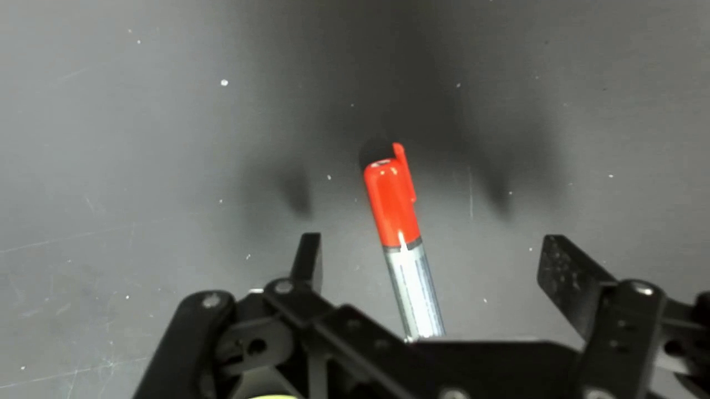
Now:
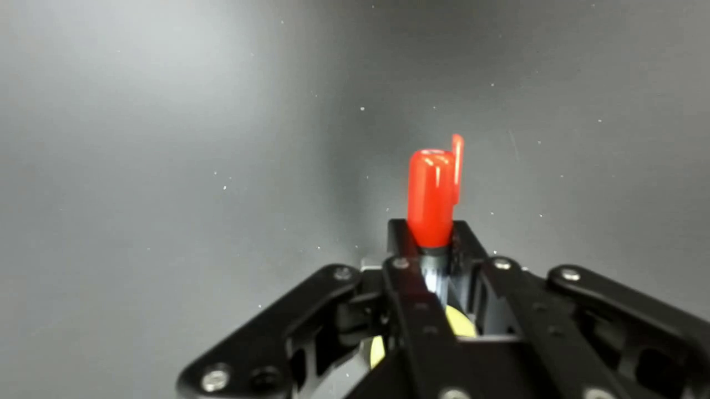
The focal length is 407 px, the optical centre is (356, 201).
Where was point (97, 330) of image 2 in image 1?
out of view
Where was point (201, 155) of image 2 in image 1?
out of view
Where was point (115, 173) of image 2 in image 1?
out of view
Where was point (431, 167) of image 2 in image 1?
moved
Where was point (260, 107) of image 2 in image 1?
[27, 41]
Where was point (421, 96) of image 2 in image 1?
[333, 80]
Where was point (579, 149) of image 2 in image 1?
[567, 214]
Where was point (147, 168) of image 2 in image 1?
out of view
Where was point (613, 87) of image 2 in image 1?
[646, 127]
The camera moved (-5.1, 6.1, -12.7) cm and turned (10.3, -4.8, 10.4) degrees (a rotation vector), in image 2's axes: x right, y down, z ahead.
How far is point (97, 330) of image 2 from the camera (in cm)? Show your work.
Same point in image 1: out of view, so can't triangulate
Depth ≈ 31.5 cm
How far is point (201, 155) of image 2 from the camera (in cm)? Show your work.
Same point in image 1: out of view, so can't triangulate
Depth ≈ 30.7 cm
